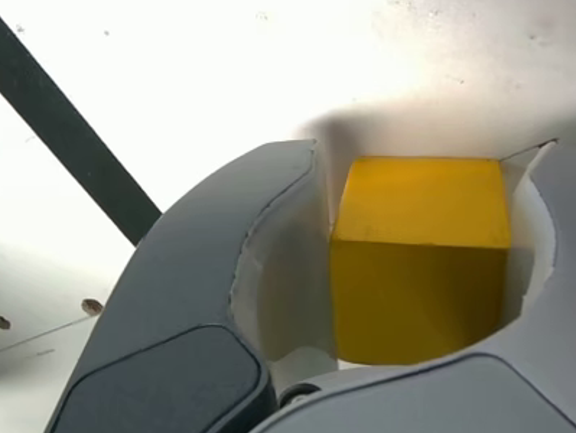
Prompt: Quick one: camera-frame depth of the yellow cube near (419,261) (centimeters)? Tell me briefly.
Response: Looks like 11.8cm.

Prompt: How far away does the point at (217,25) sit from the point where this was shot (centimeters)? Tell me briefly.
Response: 14.8cm or so.

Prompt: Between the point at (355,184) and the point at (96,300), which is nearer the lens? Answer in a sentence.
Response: That would be the point at (355,184).

